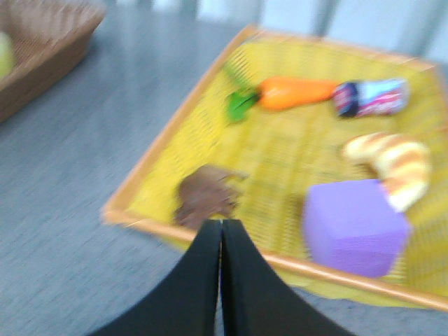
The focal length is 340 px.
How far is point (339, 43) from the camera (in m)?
0.505
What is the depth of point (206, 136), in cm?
39.8
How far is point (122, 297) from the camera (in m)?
0.285
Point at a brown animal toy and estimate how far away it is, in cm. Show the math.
Location: (206, 196)
Endpoints: (178, 192), (236, 204)
Size in the image = √((236 − 178)² + (204 − 192)²) = 59 px
Actual size ≈ 5.5 cm
Distance = focal length × actual size ÷ size in the image = 340 × 5.5 ÷ 59 = 31.7 cm
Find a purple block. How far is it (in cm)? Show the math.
Location: (355, 234)
Endpoints: (303, 228), (409, 228)
Size in the image = 409 − 303 = 106 px
Actual size ≈ 8.3 cm
Distance = focal length × actual size ÷ size in the image = 340 × 8.3 ÷ 106 = 26.6 cm
